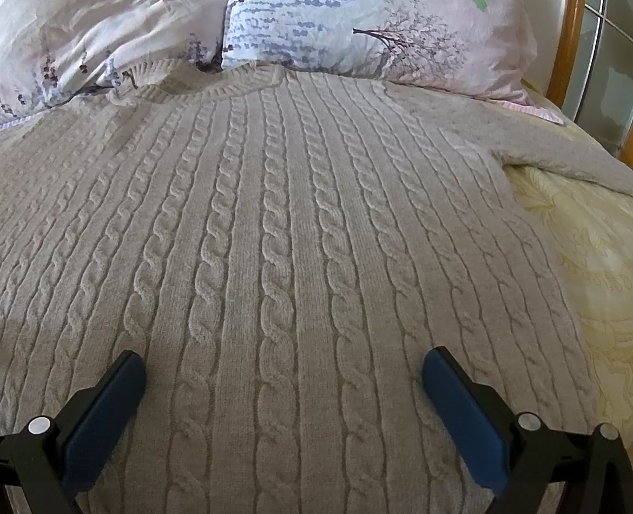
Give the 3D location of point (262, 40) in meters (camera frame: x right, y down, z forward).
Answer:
(-0.054, -0.238, 0.308)

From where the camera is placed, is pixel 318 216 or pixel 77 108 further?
pixel 77 108

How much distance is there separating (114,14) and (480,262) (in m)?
0.459

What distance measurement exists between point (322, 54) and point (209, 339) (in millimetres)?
332

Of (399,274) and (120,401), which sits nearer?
(120,401)

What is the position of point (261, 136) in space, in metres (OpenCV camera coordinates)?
(-0.038, -0.086, 0.224)

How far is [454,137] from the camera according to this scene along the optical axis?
0.242 meters

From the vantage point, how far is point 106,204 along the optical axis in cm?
16.3

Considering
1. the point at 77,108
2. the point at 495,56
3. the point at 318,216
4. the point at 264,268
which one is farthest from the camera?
the point at 495,56

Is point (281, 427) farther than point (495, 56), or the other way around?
point (495, 56)

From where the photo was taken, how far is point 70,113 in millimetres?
279

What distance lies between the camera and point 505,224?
0.166 metres

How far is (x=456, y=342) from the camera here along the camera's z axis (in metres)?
0.118

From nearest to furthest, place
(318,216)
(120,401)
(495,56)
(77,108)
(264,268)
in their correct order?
1. (120,401)
2. (264,268)
3. (318,216)
4. (77,108)
5. (495,56)

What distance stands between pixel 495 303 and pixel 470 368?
34mm

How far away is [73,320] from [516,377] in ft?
0.583

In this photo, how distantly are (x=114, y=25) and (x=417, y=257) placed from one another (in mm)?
423

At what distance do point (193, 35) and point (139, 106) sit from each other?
126 mm

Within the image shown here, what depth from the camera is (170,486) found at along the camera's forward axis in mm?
76

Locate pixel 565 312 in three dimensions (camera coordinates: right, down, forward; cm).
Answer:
(12.0, 2.6, 12.5)

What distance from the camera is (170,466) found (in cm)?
8.1

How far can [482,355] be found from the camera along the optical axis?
4.47 inches

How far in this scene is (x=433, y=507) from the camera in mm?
77
